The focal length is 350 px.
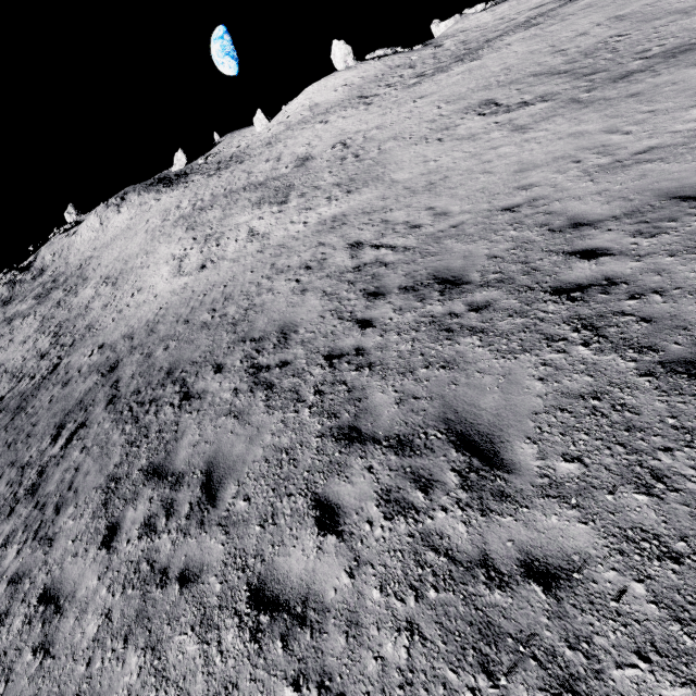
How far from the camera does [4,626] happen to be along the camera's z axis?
5.18 m

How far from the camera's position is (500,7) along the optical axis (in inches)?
1389

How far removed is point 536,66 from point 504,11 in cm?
2640

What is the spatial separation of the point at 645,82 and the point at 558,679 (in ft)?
48.4

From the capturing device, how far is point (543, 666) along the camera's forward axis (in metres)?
2.46

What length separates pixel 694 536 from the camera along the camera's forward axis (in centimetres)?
262

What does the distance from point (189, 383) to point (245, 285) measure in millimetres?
5751

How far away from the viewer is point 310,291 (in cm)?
1027

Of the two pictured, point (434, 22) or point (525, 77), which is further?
point (434, 22)

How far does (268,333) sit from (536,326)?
6456mm

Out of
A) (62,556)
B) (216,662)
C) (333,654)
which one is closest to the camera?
(333,654)

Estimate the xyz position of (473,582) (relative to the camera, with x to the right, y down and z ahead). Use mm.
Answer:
(1092, 2037, 3025)

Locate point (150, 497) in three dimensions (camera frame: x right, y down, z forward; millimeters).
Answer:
(-3421, 2592, 6031)

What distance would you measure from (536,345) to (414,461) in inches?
92.3

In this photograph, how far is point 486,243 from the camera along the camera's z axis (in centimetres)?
772

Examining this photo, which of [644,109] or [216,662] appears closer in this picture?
[216,662]

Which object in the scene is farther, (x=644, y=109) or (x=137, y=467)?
(x=644, y=109)

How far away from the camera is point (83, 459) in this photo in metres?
8.28

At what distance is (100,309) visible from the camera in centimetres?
2228

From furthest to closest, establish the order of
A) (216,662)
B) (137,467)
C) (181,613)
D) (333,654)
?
(137,467) > (181,613) > (216,662) > (333,654)

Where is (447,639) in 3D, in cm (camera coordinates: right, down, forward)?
(80, 236, 281)

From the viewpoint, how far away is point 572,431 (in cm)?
365

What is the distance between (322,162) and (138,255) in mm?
17898
